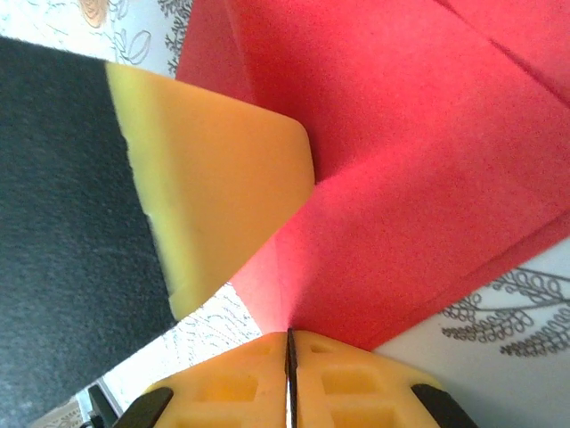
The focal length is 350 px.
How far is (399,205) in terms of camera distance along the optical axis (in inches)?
2.48

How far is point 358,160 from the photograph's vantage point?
67 millimetres

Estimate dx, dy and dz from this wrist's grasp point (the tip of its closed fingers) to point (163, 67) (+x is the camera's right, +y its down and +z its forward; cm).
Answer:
(-4.1, -8.3, 1.8)

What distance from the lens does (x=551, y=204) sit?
0.046 meters

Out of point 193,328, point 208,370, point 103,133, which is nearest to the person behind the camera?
point 103,133

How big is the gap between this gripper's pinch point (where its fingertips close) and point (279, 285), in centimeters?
1.6

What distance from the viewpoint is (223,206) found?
5.2 centimetres

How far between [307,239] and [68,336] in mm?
51

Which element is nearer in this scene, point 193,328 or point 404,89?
point 404,89

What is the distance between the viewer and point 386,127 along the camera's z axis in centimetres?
6.1

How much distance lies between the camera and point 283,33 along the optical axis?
72 mm

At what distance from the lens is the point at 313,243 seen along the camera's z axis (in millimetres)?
81

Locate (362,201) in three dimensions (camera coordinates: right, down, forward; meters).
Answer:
(0.015, -0.002, 0.069)

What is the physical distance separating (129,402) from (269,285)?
0.268 m

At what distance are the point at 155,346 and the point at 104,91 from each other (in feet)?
0.607

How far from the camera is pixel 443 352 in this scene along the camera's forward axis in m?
0.064

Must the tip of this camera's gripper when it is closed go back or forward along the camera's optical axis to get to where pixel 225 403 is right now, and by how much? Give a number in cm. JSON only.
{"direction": "back", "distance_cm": 3.5}

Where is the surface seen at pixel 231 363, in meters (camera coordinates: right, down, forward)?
(-0.012, 0.031, 0.072)

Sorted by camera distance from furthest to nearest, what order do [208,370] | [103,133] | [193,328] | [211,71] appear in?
[193,328]
[211,71]
[208,370]
[103,133]

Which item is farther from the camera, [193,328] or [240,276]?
[193,328]

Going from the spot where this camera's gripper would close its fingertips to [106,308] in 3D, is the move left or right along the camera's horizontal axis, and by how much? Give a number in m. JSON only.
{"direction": "left", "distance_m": 0.025}

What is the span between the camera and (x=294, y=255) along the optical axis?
0.287 ft

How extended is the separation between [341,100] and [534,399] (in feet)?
0.195

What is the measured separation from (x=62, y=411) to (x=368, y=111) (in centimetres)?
69.1

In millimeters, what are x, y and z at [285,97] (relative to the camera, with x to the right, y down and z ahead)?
(0, -26, 77)

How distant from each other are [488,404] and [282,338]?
43mm

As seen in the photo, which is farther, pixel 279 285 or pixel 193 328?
pixel 193 328
